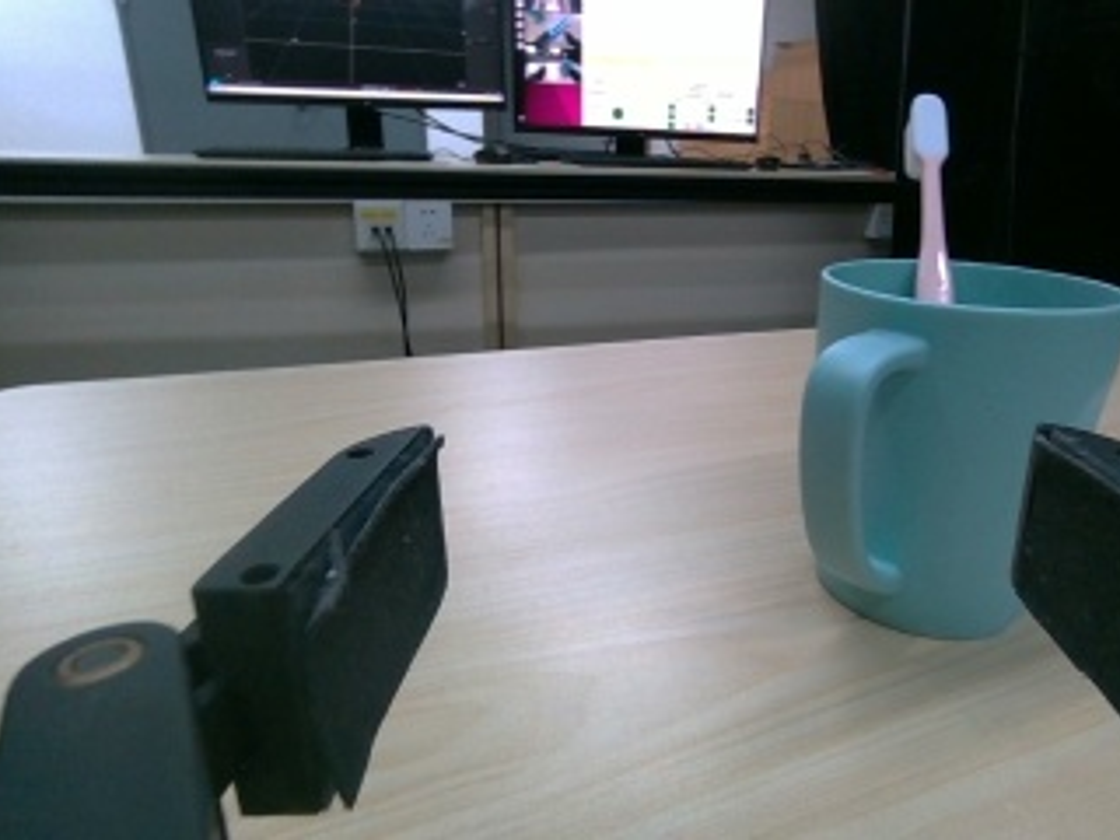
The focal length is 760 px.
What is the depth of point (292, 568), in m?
0.064
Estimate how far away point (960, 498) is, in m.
0.203
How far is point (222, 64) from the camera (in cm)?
147.6
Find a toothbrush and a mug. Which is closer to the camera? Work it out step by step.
Toothbrush: pixel (929, 113), depth ~ 27.2 cm
Mug: pixel (939, 376), depth ~ 19.1 cm
Compare the depths: 19.1 < 27.2
Answer: mug
